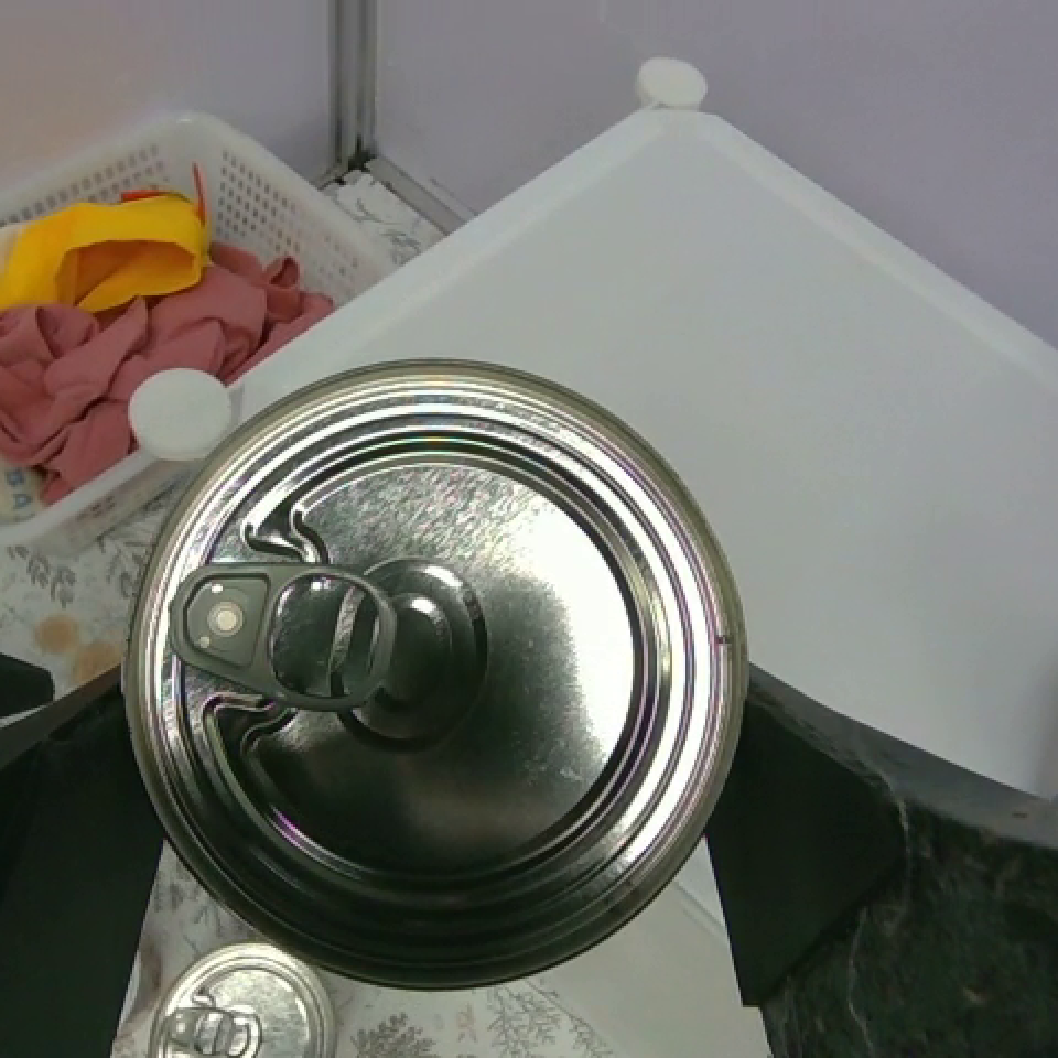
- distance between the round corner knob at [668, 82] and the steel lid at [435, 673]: 40.8 cm
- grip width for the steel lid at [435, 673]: 8.2 cm
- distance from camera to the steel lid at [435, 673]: 12.1 cm
